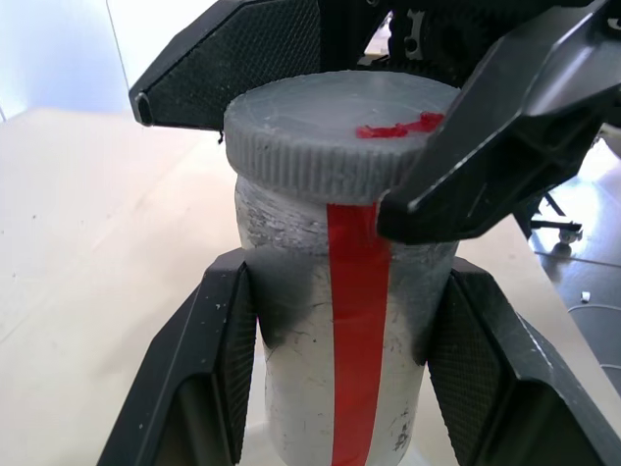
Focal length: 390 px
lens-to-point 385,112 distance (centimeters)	6.8
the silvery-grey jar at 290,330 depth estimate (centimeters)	7.7
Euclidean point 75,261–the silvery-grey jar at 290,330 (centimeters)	34.0
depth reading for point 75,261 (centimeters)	34.4
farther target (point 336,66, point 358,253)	point 336,66
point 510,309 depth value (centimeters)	6.7
